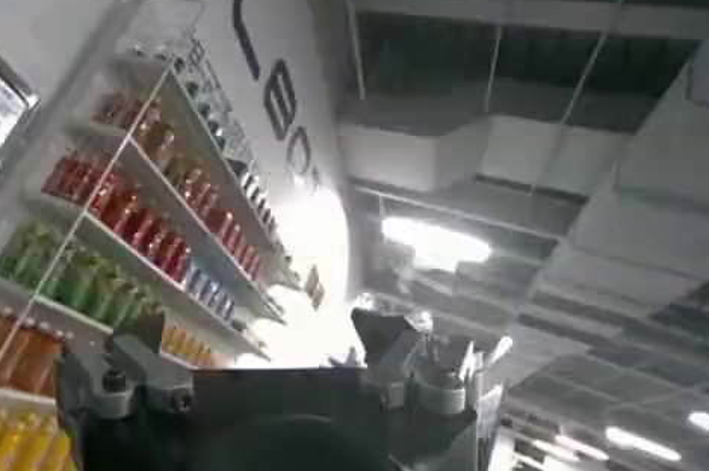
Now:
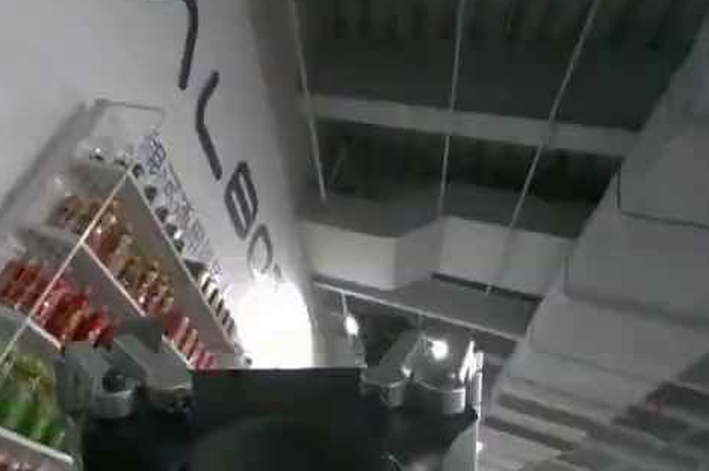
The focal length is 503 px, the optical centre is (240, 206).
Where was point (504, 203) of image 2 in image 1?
[557, 97]
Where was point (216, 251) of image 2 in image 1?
[256, 152]
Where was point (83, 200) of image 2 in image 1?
[127, 96]
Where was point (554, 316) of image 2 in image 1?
[600, 215]
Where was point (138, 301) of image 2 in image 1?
[184, 196]
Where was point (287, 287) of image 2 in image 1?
[325, 190]
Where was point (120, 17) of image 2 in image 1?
out of view
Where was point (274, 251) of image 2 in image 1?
[312, 153]
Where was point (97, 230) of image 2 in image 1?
[142, 125]
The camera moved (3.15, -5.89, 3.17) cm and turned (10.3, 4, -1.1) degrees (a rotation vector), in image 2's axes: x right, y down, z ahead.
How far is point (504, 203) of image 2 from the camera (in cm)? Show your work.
Same point in image 1: (557, 97)
Lens distortion: small
Corrected for the turn = (557, 97) rotated by (-10.3, -4, 1.1) degrees = (505, 197)
Shift in y = 197 - 203 = -6 px, too small to triangulate
Estimated depth ≈ 505.2 cm
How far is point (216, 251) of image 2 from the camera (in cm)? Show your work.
Same point in image 1: (256, 152)
Lens distortion: small
Corrected for the turn = (256, 152) rotated by (-10.3, -4, 1.1) degrees = (221, 243)
Shift in y = 243 - 251 = -8 px, too small to triangulate
Estimated depth ≈ 380.9 cm
